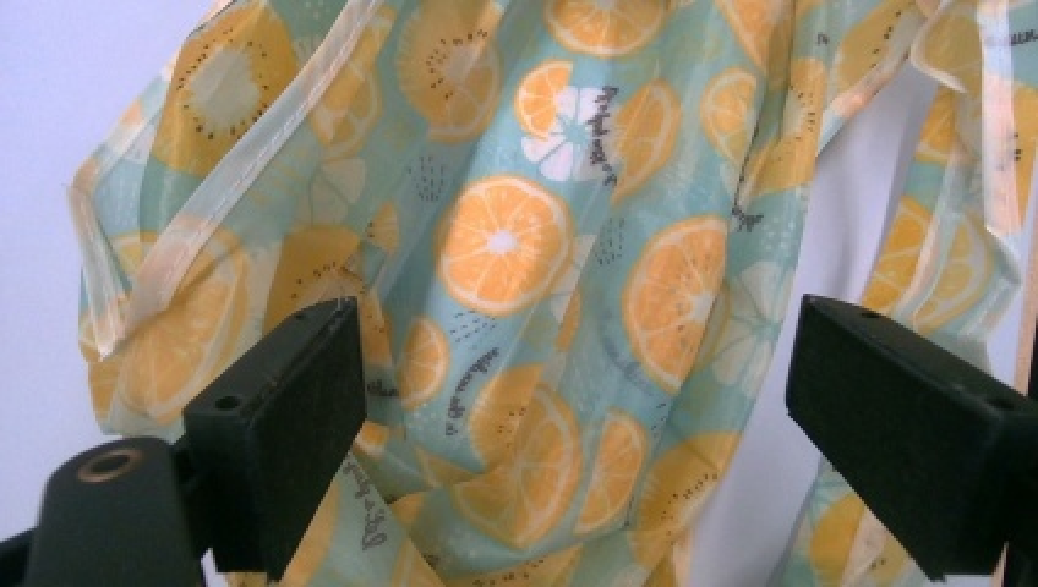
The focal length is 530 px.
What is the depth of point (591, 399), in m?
0.148
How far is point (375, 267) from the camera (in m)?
0.180
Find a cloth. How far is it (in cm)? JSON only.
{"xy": [539, 282], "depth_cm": 19.3}
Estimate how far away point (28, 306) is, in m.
0.212
